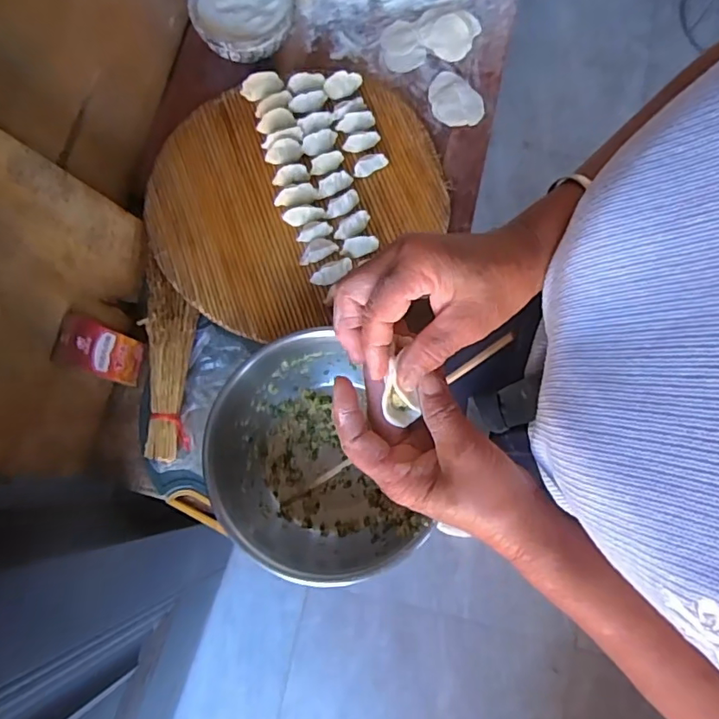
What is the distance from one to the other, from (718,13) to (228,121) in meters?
1.48

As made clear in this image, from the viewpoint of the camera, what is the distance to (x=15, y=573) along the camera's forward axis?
45.3 centimetres

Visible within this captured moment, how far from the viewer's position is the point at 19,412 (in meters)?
0.59

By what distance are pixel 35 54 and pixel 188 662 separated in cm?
112.9

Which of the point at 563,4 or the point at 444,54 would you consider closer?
the point at 444,54

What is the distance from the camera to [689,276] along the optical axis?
213mm

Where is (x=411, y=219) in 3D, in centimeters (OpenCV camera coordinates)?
(6.9, -18.5, 70.8)

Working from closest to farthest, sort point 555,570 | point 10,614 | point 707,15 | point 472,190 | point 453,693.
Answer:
point 555,570, point 10,614, point 472,190, point 453,693, point 707,15

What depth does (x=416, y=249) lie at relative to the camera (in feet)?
0.96

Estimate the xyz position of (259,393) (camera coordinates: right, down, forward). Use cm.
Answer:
(-12.3, 4.2, 65.6)

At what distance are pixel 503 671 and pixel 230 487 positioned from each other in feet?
2.89

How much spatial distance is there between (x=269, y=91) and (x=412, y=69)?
0.21 metres

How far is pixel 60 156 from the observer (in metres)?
0.66

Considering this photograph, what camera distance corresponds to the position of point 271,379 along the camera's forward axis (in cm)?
65.7

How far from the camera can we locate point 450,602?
1118 mm

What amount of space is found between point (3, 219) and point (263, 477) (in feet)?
1.32

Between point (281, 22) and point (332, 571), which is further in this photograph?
point (281, 22)

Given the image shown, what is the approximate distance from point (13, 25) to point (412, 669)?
4.211ft

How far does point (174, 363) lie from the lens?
67.8 centimetres

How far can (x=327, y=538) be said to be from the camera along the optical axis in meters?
0.65

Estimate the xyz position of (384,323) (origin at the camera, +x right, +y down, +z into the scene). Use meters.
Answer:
(0.014, -0.021, 0.306)

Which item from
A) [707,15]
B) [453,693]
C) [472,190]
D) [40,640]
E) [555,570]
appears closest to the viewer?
[555,570]

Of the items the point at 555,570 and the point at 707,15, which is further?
the point at 707,15
